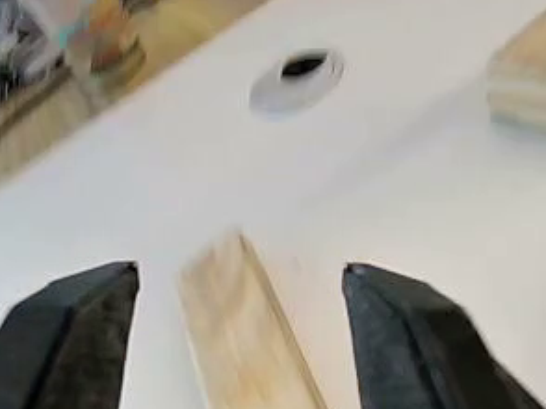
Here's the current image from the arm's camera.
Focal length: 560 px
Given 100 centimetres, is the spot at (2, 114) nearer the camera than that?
Yep.
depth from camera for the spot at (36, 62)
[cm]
I'd say 55.6 centimetres.
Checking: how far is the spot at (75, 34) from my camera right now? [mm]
I'd estimate 460 millimetres.
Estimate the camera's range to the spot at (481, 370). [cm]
The camera is 6.7 centimetres from the spot at (481, 370).
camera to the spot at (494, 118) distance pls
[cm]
Depth: 25.0 centimetres.
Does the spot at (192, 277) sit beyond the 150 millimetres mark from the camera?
Yep.
